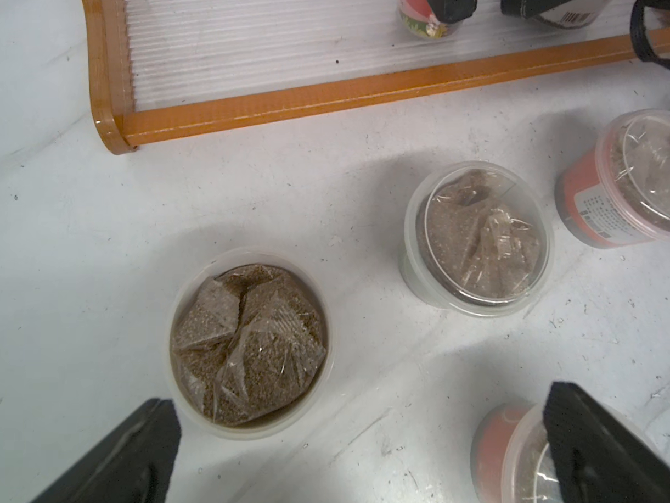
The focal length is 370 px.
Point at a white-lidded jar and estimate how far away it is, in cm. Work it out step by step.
Location: (648, 189)
Edges: (636, 111), (649, 240)
Span in the image = √((649 − 636)² + (240 − 111)²) = 130 px
Actual span ≈ 7.3 cm
Depth = focal length × actual span ÷ span in the image = 370 × 7.3 ÷ 130 = 20.8 cm
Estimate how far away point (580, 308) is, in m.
0.247
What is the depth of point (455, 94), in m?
0.286
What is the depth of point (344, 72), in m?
0.279
